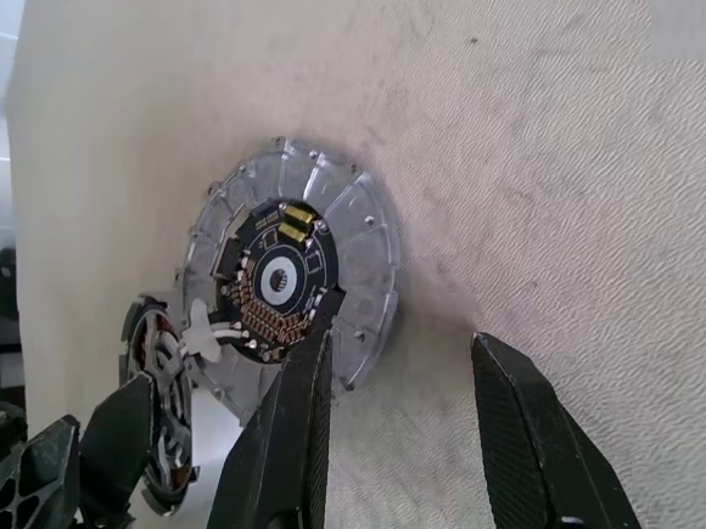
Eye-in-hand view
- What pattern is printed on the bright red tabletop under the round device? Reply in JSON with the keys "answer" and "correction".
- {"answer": null, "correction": "The surface isn't bright red; it is a pale, off-white colour with a wrinkled texture."}
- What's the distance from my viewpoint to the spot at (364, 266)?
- 12.8cm.
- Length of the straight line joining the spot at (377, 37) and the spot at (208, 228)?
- 8.5cm.
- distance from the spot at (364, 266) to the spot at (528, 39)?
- 6.6cm.
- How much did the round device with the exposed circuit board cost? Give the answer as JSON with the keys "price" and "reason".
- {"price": null, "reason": "The photo doesn't show what the device cost, so I can't tell."}
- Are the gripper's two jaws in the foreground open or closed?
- Open, with a gap between them
